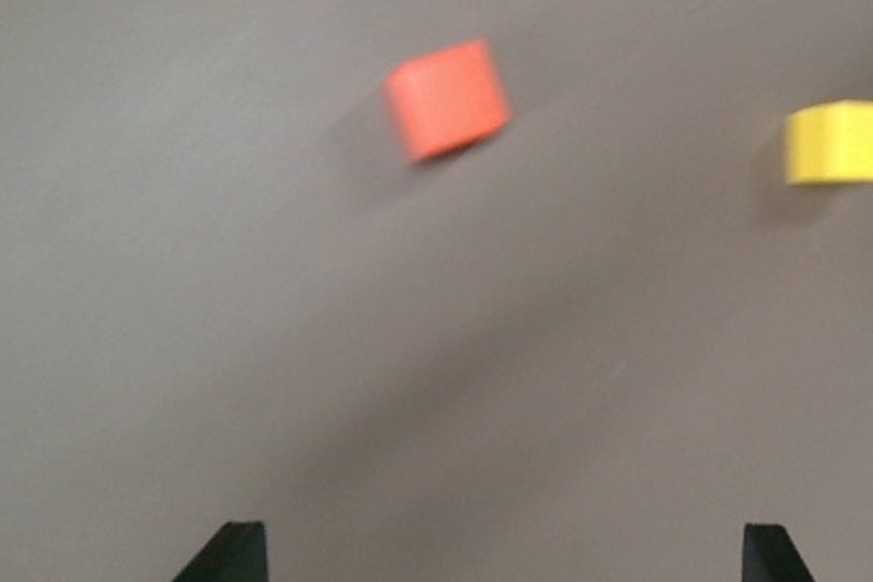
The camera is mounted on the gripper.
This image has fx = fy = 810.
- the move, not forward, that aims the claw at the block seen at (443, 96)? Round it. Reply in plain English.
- 5 cm left and 11 cm up in the tool frame.
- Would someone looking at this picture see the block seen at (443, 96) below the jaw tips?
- No.
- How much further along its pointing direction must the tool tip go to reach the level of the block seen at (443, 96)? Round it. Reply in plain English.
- Around 29 cm forward.
